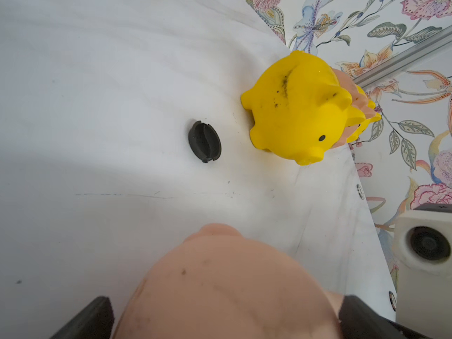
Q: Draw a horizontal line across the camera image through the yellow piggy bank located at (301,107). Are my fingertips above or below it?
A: Below
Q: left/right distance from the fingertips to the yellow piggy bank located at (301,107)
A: Right: 7.3 centimeters
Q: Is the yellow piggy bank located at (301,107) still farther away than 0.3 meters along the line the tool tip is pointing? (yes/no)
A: No
